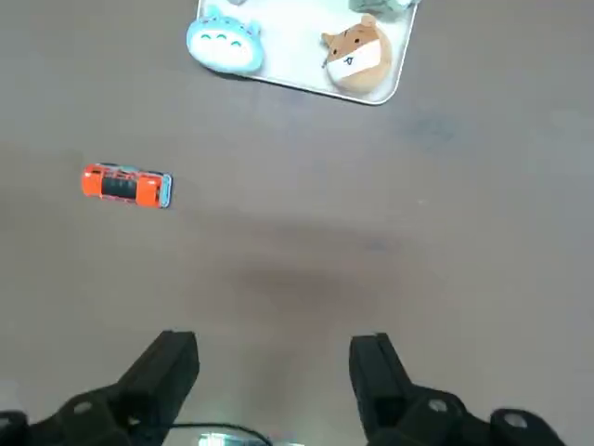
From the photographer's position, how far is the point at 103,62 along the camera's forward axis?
52.8cm

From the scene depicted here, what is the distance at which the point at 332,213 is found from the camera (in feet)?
1.90

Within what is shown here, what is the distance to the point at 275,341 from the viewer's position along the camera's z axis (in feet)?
2.04

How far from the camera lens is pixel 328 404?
65.0 centimetres

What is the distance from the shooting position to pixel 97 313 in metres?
0.61

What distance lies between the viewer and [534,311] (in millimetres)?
619

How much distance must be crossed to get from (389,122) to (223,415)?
58.7cm

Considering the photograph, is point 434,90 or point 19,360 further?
point 19,360

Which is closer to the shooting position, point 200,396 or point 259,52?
point 259,52

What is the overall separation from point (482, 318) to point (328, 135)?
411mm

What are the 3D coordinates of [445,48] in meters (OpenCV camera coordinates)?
(0.217, -0.266, 0.532)

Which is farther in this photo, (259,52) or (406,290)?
(406,290)

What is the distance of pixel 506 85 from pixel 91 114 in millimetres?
634

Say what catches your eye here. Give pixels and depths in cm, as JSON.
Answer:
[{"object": "white tray", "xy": [306, 66], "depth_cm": 53.4}, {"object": "bus", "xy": [126, 184], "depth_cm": 50.9}]

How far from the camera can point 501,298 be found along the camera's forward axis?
613mm

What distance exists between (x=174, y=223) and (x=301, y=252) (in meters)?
0.21

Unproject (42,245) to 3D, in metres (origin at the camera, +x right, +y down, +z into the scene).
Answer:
(-0.422, 0.031, 0.583)

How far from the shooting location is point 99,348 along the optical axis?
0.62 metres
